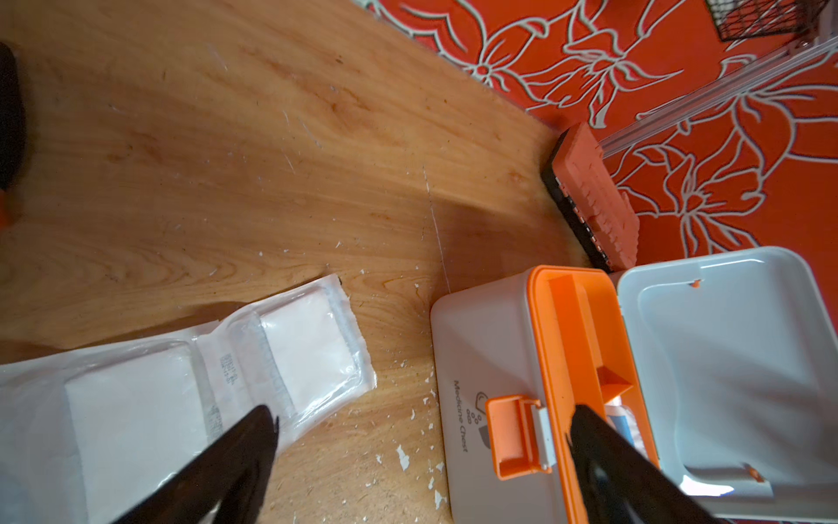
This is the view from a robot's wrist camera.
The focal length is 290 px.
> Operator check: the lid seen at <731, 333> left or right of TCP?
Right
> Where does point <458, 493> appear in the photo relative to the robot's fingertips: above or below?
Below
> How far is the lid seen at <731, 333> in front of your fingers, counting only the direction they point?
Approx. 17.2 centimetres
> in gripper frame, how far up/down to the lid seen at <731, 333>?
Down: 11.8 centimetres
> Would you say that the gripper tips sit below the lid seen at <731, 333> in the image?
Yes
